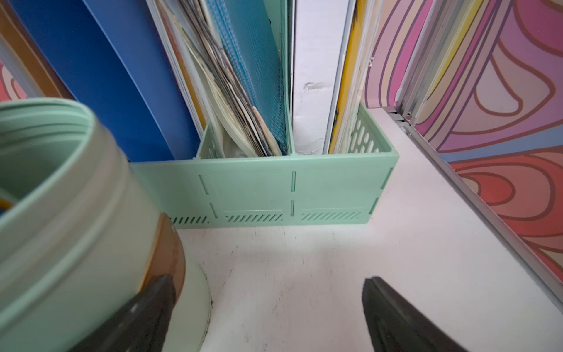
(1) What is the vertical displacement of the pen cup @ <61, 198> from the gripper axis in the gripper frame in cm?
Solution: up by 5.5 cm
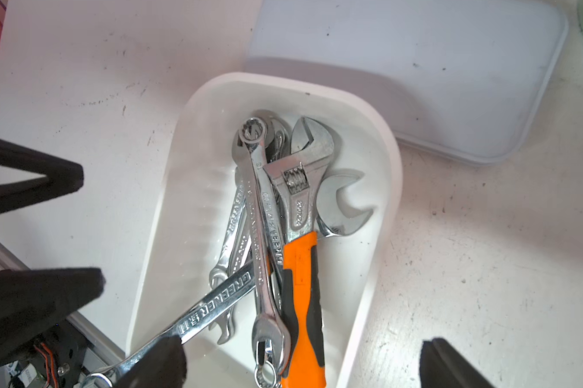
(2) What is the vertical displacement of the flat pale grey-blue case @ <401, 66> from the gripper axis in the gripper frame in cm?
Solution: up by 7.0 cm
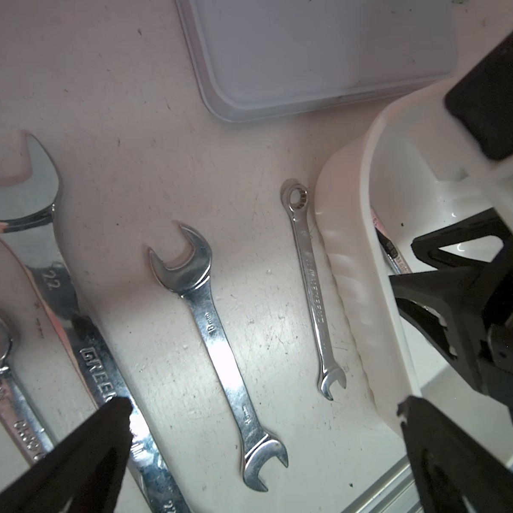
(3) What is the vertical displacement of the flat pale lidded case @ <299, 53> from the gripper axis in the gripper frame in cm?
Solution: up by 11.0 cm
